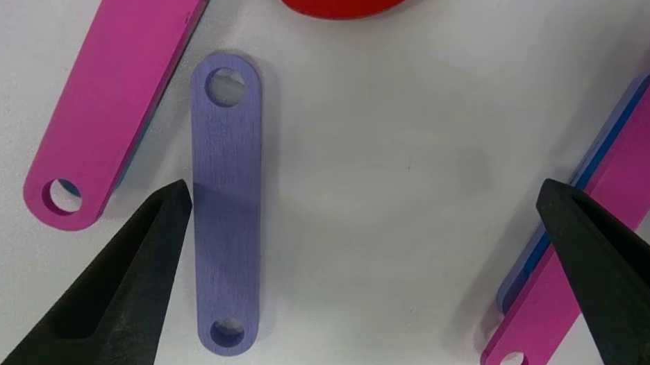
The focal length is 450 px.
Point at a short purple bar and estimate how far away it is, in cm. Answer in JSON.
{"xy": [228, 209], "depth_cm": 12.6}
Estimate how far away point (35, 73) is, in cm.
11.7
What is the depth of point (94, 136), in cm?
11.1
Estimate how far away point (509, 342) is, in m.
0.140
